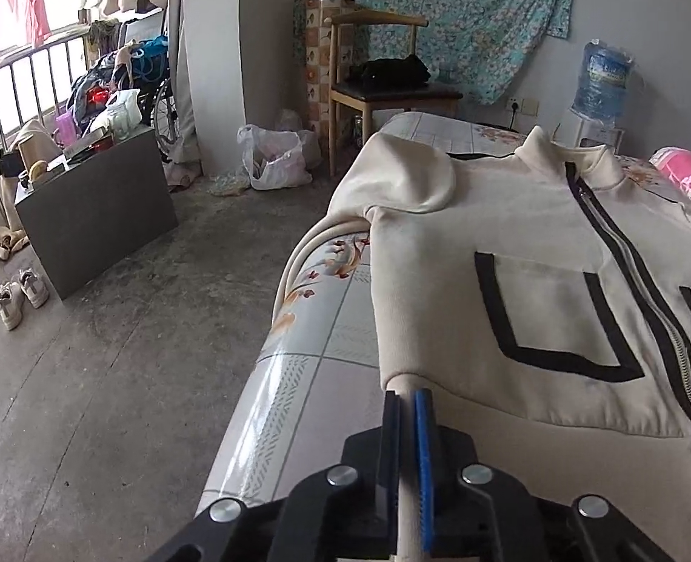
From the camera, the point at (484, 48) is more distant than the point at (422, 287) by one thousand two hundred seventy millimetres.
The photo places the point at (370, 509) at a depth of seventy millimetres.
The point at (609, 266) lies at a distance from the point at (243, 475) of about three hundred twenty-four millimetres.
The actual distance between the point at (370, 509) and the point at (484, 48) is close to two thousand six millimetres.
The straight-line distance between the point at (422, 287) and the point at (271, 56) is one thousand six hundred eighty-two millimetres.
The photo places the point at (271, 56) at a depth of one thousand four hundred eighty-nine millimetres.
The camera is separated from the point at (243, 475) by one hundred seventy-six millimetres.
